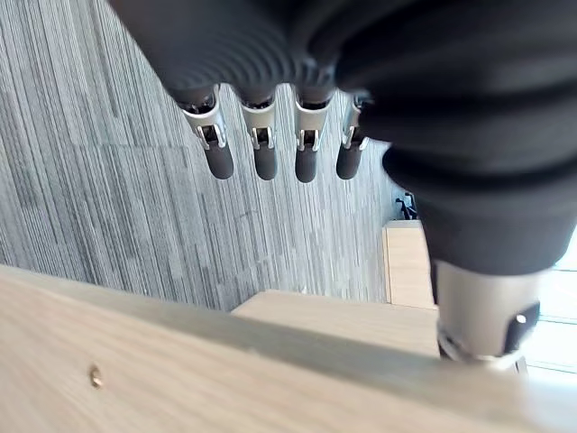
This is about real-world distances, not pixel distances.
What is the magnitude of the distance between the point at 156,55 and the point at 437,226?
7.4cm

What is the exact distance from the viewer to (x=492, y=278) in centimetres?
5.4

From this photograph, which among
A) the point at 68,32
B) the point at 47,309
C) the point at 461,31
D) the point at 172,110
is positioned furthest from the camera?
the point at 172,110

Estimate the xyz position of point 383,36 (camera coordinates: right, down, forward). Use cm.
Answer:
(1.5, -3.1, 4.6)

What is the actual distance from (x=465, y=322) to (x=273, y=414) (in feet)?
0.161

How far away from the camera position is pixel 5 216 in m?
0.513

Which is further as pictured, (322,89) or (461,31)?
(322,89)

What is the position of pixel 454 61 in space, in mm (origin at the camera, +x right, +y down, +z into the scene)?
(23, -23, 39)

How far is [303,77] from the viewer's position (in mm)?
71

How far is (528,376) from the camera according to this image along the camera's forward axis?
6.3cm

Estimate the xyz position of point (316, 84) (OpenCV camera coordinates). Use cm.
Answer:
(0.6, -3.7, 7.3)

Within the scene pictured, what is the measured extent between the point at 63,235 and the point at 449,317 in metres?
0.757

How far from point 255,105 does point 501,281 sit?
117 millimetres

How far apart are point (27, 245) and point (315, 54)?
0.729 metres

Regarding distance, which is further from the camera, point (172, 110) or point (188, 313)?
point (172, 110)

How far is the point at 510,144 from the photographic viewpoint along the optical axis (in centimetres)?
3.9

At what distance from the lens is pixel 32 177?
1.801ft

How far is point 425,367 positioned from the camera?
6.4cm

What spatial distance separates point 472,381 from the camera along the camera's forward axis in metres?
0.064

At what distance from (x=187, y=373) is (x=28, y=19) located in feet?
2.728

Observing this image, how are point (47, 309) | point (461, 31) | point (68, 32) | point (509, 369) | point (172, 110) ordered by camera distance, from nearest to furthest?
point (461, 31) → point (509, 369) → point (47, 309) → point (68, 32) → point (172, 110)

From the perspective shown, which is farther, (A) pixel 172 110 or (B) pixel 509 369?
(A) pixel 172 110

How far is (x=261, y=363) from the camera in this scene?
6.3 centimetres
